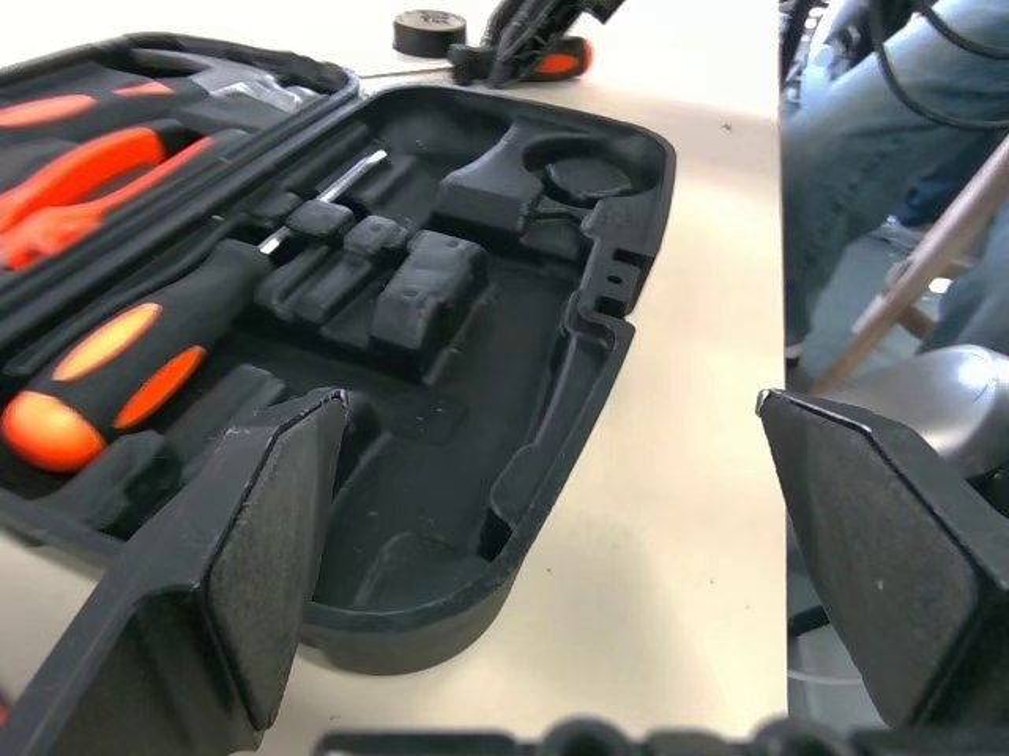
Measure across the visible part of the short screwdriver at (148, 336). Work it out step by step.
Real span ≈ 2.4 cm
Opposite edges: (128, 309), (184, 383)
Span in the image = sqrt((184 - 128)^2 + (383 - 309)^2) = 93 px
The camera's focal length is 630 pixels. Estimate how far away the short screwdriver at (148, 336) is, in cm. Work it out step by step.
Distance = focal length * real span / span in the image = 630 * 2.4 / 93 = 16.3 cm
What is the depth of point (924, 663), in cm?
6.5
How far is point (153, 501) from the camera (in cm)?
13.5
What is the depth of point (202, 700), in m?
0.06
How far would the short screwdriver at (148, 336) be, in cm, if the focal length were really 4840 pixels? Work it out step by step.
Distance = focal length * real span / span in the image = 4840 * 2.4 / 93 = 124.9 cm
